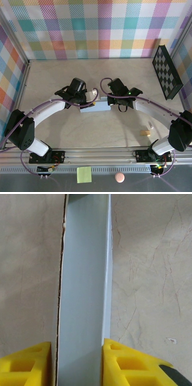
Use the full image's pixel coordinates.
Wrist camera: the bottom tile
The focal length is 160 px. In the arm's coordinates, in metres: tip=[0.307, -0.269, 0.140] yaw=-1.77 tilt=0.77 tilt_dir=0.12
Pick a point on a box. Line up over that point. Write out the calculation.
Box: at (84, 281)
Spot straight below the gripper: (74, 349)
Offset right in the image ~ 0.011 m
Offset up in the image ~ 0.035 m
Image right, in the arm's axes = (cos(yaw), sin(yaw)) = (cos(-1.77), sin(-1.77)) = (-0.198, -0.980)
Image up, in the arm's axes = (-sin(yaw), cos(yaw)) = (0.980, -0.198)
Move = offset right * image right + offset up * image up = 0.011 * (-0.198, -0.980) + 0.035 * (0.980, -0.198) = (0.032, -0.018) m
New position = tip + move = (0.307, -0.269) + (0.032, -0.018) = (0.339, -0.287) m
Length of the move = sqrt(0.032**2 + (-0.018)**2) = 0.037 m
Lined up before the move (within 0.02 m)? 0.037 >= 0.02, so no
